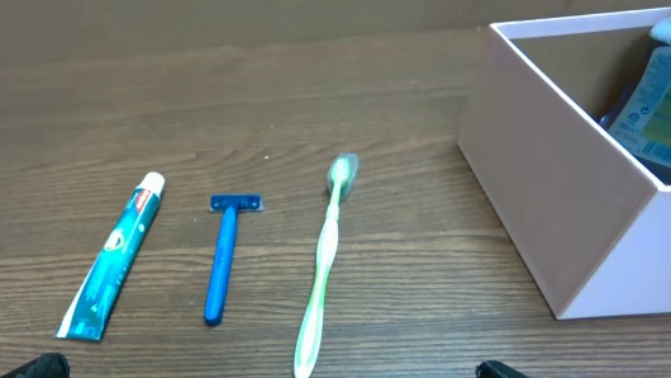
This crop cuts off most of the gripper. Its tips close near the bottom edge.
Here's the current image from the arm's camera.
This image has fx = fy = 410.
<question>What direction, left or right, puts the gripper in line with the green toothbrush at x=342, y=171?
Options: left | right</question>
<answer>right</answer>
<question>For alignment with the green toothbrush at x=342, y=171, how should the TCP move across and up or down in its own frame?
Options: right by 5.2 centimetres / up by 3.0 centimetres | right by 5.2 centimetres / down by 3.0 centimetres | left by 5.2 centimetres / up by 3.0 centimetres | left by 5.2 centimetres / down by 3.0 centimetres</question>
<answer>right by 5.2 centimetres / down by 3.0 centimetres</answer>
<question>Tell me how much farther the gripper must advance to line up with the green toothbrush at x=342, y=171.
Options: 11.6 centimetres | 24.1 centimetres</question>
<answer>24.1 centimetres</answer>
